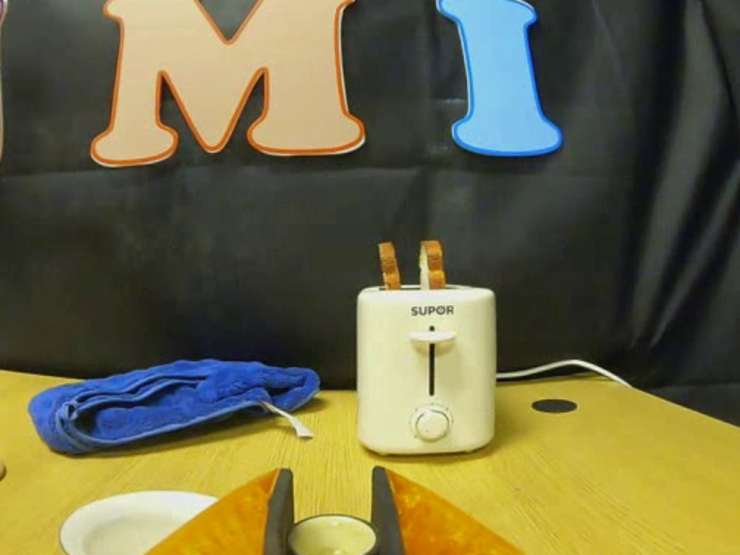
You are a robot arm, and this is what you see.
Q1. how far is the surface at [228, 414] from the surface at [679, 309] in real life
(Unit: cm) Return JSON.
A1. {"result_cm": 68.1}

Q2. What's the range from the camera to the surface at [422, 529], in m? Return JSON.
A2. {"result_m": 0.103}

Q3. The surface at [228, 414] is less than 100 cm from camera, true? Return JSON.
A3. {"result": true}

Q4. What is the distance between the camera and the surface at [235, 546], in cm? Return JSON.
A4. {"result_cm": 9.1}

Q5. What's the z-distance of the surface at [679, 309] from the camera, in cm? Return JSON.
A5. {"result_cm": 64.1}

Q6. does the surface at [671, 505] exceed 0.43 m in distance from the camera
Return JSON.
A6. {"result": false}

